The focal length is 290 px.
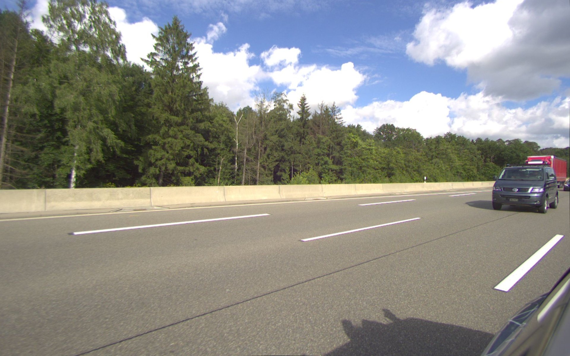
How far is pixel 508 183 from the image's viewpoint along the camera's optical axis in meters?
13.0

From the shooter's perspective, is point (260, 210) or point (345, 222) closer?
point (345, 222)

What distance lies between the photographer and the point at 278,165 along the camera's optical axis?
189ft

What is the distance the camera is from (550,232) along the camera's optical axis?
25.6 ft

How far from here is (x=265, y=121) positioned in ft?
154

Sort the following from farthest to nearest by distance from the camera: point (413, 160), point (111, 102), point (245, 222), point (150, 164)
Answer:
point (413, 160)
point (150, 164)
point (111, 102)
point (245, 222)

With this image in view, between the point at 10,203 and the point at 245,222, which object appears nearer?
the point at 245,222

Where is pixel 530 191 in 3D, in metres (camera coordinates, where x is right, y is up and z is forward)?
(10.43, -0.69, 12.34)

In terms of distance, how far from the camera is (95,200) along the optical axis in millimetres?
11404

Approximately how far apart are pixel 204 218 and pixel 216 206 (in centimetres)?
369

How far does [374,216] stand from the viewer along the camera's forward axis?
35.3 ft

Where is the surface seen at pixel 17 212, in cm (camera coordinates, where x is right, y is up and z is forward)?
(-881, -122, 985)

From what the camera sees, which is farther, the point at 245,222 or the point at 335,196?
the point at 335,196

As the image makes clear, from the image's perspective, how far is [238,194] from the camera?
15291 millimetres

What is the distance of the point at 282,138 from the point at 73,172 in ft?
105

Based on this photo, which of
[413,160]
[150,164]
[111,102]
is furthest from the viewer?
[413,160]

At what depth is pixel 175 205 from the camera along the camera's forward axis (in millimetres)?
12869

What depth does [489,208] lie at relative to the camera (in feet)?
44.8

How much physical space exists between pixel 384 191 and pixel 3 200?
72.3 ft

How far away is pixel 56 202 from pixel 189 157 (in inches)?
1360

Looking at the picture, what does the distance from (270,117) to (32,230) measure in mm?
49666

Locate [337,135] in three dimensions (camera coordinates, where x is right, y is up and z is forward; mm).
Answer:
(12002, 8047, 62912)

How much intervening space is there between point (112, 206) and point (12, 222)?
10.5ft
